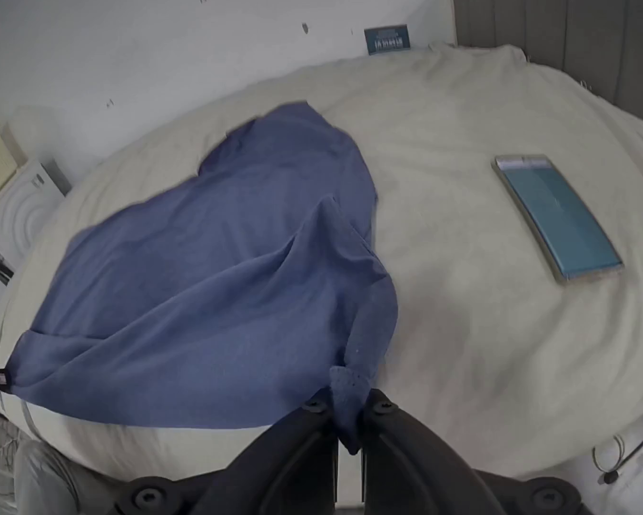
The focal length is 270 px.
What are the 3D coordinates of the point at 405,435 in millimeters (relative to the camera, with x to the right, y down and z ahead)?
(24, 52, 65)

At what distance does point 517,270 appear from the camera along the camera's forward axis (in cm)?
16.4

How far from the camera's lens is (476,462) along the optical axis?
0.349 ft

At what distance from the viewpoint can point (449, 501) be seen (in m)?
0.04

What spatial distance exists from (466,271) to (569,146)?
25.9 cm

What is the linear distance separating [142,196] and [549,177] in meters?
0.63

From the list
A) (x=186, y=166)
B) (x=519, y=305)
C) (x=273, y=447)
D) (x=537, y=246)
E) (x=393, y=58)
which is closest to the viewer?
(x=273, y=447)

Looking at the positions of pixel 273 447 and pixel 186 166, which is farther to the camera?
pixel 186 166

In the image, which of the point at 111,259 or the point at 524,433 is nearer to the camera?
the point at 524,433

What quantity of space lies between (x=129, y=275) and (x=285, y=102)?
18.52 inches

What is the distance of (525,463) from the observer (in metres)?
0.10

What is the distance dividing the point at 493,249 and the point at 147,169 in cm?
69.1

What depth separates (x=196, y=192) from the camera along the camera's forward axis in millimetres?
348

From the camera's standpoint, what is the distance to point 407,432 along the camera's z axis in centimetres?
6.7

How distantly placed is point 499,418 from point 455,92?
1.530 ft

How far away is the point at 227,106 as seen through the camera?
73.7cm

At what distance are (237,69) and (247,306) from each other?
3.689 feet

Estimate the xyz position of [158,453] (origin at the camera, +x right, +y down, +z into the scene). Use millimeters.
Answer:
(-142, 159, 161)

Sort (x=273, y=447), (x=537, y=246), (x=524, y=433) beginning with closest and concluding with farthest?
(x=273, y=447), (x=524, y=433), (x=537, y=246)

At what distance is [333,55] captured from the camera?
907 mm

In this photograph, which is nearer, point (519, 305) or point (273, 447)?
point (273, 447)

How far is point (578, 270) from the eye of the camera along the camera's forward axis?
0.468 feet

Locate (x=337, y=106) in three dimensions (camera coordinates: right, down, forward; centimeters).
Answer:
(2.3, -26.7, 43.0)
